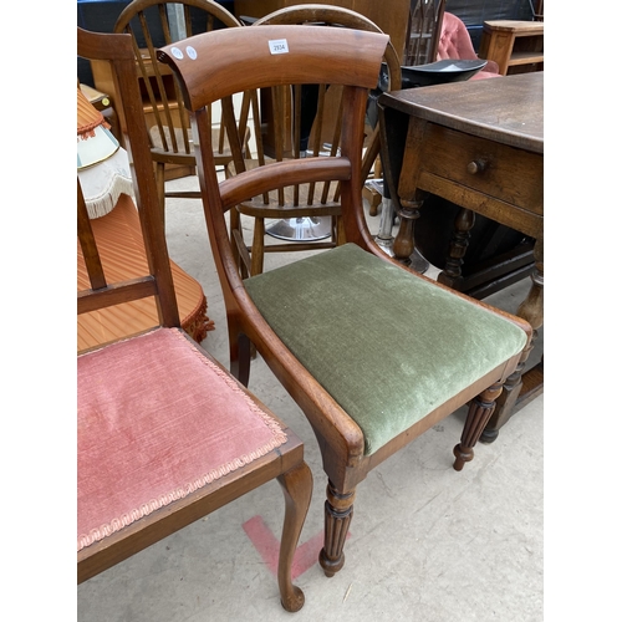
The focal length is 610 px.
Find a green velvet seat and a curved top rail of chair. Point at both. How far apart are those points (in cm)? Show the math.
Green velvet seat: pixel (381, 334), depth ≈ 110.2 cm
Curved top rail of chair: pixel (273, 52), depth ≈ 113.9 cm
Gap across the image ≈ 56.2 cm
Depth gap = 113.9 − 110.2 = 3.7 cm
Total distance = √(gap across the image² + depth gap²) = √(56.2² + 3.7²) = 56.3 cm
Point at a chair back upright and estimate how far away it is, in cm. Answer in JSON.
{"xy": [142, 195], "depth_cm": 102.6}
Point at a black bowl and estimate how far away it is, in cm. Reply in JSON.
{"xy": [423, 78], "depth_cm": 164.7}
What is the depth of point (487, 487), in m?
1.46
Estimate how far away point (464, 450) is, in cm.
144.6
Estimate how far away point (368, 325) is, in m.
1.12
